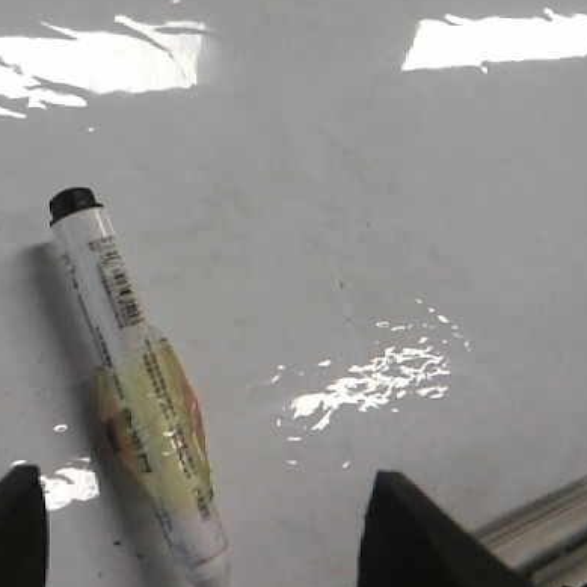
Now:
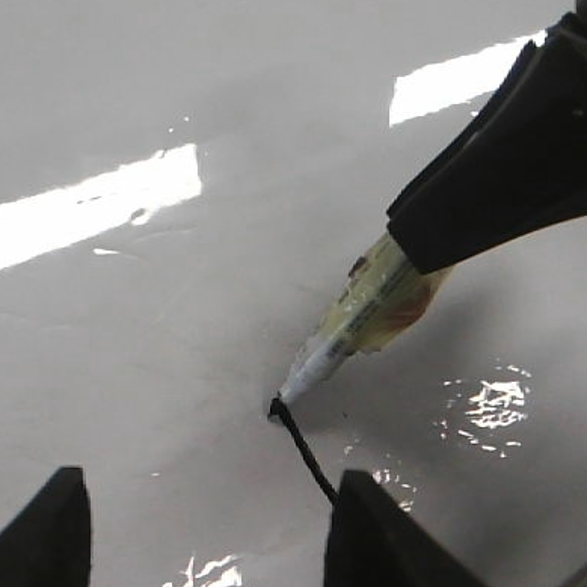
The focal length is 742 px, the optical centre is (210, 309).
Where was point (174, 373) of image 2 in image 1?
[177, 182]
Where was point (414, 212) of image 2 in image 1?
moved
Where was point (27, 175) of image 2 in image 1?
out of view
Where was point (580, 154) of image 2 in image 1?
moved
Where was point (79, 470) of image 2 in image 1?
on the gripper
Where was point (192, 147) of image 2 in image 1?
out of view
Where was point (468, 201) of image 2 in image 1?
moved
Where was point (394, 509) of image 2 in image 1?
on the gripper
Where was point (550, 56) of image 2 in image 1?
moved
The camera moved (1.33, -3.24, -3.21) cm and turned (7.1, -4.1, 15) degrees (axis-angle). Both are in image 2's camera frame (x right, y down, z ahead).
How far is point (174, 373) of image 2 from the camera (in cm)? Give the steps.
Match in image 1: (177, 182)
Lens distortion: small
With the camera's turn undone = (177, 182) rotated by (-7.1, 4.1, -15) degrees = (210, 280)
Shift in y = 280 - 373 = -93 px
Pixels from centre = 280 - 309 = -29 px
Depth = (focal length * move down - pixels from centre * move ahead) / shift = (742 * (-3.24) - (-29) * (-3.21)) / (-93) = (-2404.08 - 93.09) / (-93) = -2497.17 / (-93) = 26.9 cm
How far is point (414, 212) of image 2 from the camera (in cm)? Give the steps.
Match in image 1: it moved, so can't triangulate
Estimated depth: about 22.0 cm
